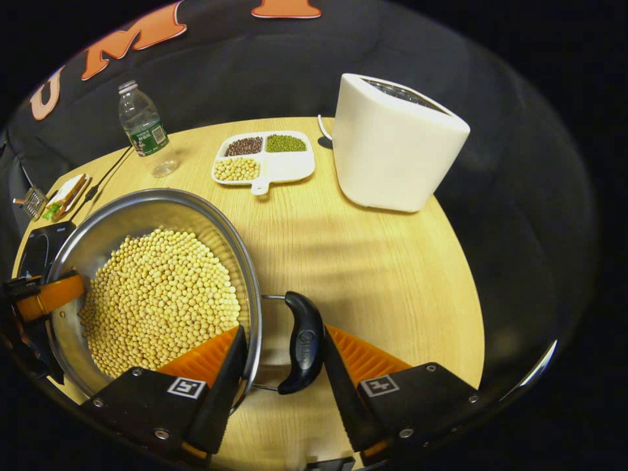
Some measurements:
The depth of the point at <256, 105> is 40.4 centimeters.
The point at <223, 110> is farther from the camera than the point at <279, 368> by 24.5 centimeters.
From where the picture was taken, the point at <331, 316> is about 18.6 centimeters away.
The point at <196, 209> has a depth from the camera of 15.7 centimeters.
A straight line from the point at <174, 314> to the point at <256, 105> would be 51.7 centimeters long.
